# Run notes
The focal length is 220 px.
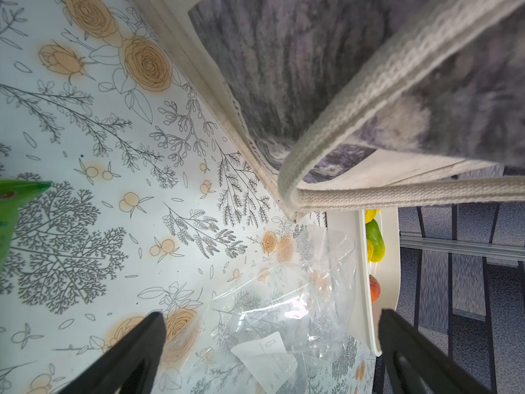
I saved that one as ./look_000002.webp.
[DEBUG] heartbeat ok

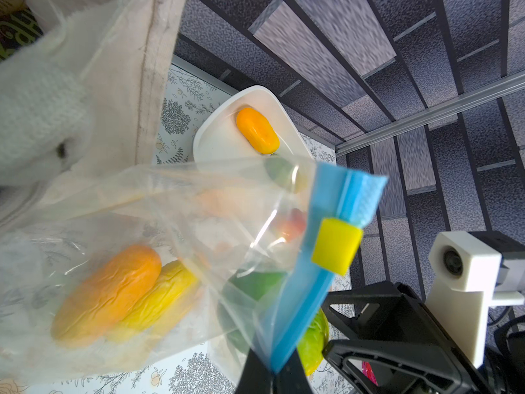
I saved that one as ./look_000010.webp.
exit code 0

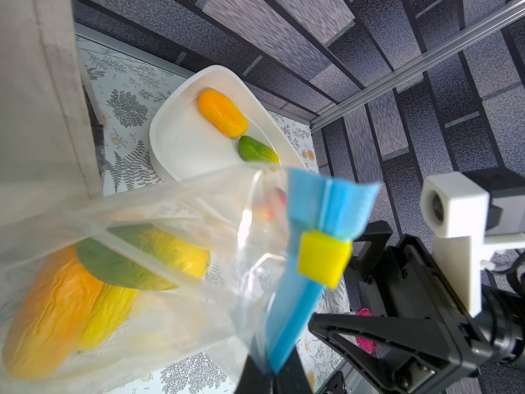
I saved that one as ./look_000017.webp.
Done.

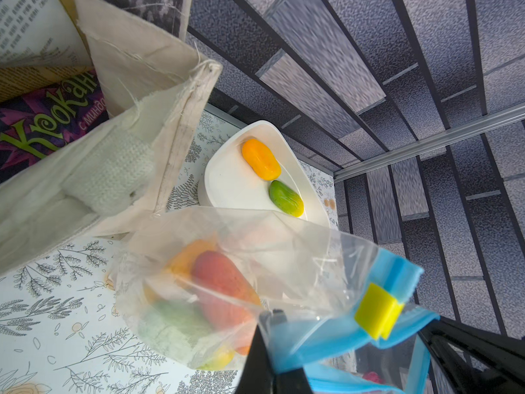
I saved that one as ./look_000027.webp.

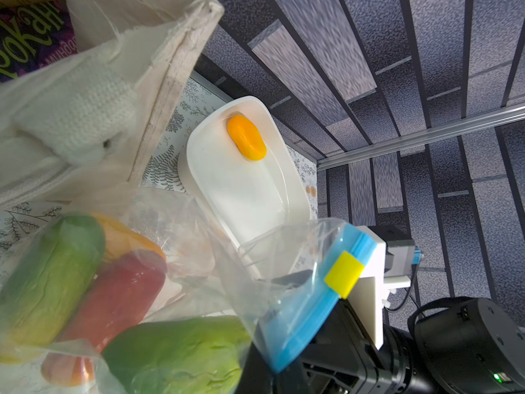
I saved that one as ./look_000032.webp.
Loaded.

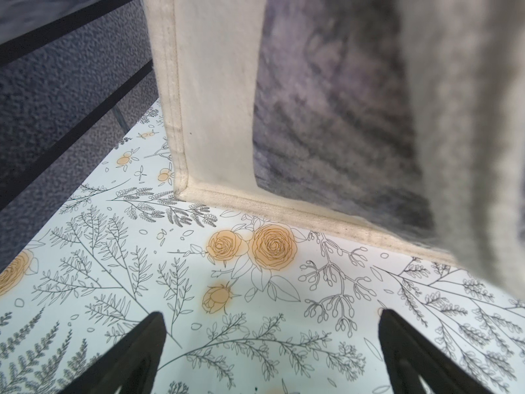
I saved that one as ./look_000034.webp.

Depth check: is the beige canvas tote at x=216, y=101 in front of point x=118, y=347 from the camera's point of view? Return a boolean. False
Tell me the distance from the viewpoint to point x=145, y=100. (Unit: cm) 37.3 cm.
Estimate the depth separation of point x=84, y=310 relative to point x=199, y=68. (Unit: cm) 3.7 cm.
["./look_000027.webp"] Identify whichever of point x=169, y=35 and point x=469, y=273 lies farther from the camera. Point x=469, y=273.
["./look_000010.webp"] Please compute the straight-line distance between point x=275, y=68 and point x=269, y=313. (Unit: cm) 53.1 cm.
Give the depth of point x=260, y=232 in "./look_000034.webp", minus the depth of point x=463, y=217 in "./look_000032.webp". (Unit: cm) -42.8 cm.
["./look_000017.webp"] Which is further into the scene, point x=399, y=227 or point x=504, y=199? Point x=399, y=227.
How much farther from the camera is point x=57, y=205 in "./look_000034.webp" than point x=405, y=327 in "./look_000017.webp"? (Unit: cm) 11.8 cm.
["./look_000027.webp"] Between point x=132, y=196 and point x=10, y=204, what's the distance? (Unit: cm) 5.4 cm.
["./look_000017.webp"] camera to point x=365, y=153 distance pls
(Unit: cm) 75.7 cm.
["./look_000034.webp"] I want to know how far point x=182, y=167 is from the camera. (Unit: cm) 19.4 cm.
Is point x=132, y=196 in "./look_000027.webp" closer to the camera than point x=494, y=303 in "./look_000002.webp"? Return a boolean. True
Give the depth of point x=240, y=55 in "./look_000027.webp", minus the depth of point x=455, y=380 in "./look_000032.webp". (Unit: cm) 27.4 cm.
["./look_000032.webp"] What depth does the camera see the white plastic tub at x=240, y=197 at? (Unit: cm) 52.4 cm.
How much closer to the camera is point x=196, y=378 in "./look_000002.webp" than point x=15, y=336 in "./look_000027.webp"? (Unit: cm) 3.4 cm.
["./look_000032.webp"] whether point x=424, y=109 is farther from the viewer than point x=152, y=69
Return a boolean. True
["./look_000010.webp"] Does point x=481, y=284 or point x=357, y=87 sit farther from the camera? Point x=357, y=87.
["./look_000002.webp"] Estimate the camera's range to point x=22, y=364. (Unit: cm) 13.3 cm.
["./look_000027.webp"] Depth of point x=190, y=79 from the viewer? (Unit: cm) 13.3 cm.
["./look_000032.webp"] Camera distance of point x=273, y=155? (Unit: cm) 57.7 cm.
